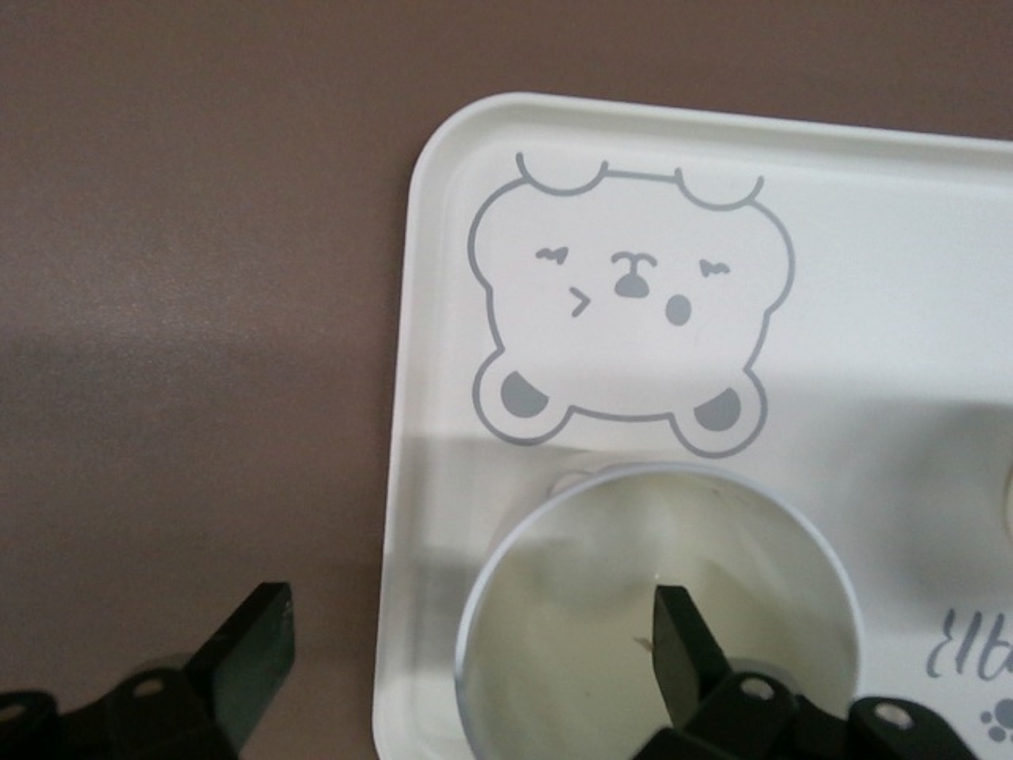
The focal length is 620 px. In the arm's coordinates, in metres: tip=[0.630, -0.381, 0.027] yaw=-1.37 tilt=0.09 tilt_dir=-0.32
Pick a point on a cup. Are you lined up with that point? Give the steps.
Cup: at (554, 673)
Spot straight below the gripper: (473, 619)
Error right in the picture ≈ 0.024 m
Error up in the picture ≈ -0.023 m
Picture right, in the arm's axes = (cos(yaw), sin(yaw)) = (cos(-1.37), sin(-1.37)) = (0.199, -0.980)
Picture up, in the arm's axes = (-sin(yaw), cos(yaw)) = (0.980, 0.199)
Move = error right × picture right + error up × picture up = 0.024 × (0.199, -0.980) + (-0.023) × (0.980, 0.199) = (-0.018, -0.028) m
Goal = tip + move = (0.630, -0.381) + (-0.018, -0.028) = (0.612, -0.409) m
Length of the move = √((-0.018)² + (-0.028)²) = 0.033 m
Lined up (within 0.02 m)? 0.033 ≥ 0.02, so no
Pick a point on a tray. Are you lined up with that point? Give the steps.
Tray: at (765, 300)
Spot straight below the gripper: (473, 619)
Error right in the picture ≈ 0.094 m
Error up in the picture ≈ 0.088 m
Picture right, in the arm's axes = (cos(yaw), sin(yaw)) = (cos(-1.37), sin(-1.37)) = (0.199, -0.980)
Picture up, in the arm's axes = (-sin(yaw), cos(yaw)) = (0.980, 0.199)
Move = error right × picture right + error up × picture up = 0.094 × (0.199, -0.980) + 0.088 × (0.980, 0.199) = (0.105, -0.075) m
Goal = tip + move = (0.630, -0.381) + (0.105, -0.075) = (0.735, -0.456) m
Length of the move = √(0.105² + (-0.075)²) = 0.129 m
Lined up (within 0.02 m)? 0.129 ≥ 0.02, so no
